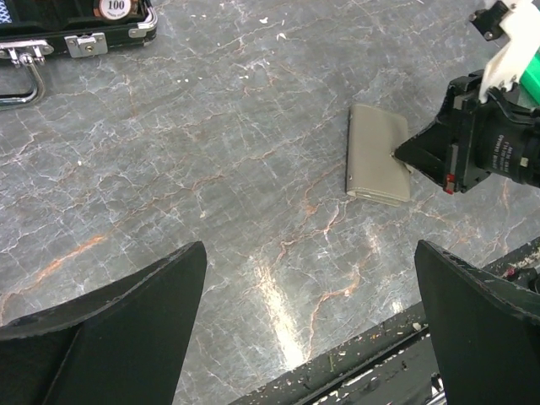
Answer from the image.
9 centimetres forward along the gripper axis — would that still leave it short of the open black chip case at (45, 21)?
yes
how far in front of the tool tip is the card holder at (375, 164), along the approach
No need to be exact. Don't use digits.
twenty-one centimetres
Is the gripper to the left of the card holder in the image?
yes
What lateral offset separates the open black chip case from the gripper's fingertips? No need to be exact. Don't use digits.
twenty-one centimetres to the left
